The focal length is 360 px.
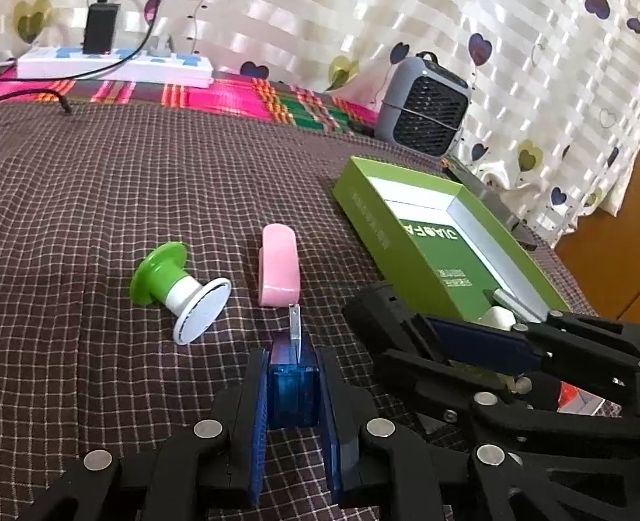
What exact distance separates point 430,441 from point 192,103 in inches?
14.74

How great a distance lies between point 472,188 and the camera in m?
0.458

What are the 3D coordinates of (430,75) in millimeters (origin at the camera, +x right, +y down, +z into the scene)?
(141, -229, 391)

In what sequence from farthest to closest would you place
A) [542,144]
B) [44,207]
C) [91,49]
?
[542,144] → [91,49] → [44,207]

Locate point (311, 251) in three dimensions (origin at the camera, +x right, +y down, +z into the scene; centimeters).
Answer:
(-0.5, -0.5, 22.4)

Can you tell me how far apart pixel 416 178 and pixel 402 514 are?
0.296 m

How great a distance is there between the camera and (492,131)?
2.240 feet

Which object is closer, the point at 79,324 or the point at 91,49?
the point at 79,324

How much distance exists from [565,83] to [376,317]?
2.648ft

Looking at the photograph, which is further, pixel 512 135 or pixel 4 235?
pixel 512 135

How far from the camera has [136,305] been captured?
14.7cm

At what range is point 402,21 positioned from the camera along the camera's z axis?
0.474 metres

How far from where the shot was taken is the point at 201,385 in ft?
0.440

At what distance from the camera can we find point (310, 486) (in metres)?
0.119

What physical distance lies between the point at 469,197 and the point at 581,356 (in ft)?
0.802

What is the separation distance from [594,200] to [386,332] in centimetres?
101.9

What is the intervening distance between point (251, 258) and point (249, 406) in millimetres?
123

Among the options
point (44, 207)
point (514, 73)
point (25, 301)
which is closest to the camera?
point (25, 301)

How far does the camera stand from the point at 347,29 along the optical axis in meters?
0.479

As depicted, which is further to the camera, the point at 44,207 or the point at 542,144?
the point at 542,144

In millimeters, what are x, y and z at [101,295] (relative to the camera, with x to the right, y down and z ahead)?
(-99, 16, 142)

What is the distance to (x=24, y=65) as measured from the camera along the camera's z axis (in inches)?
10.49

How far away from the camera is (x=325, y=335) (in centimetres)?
18.0
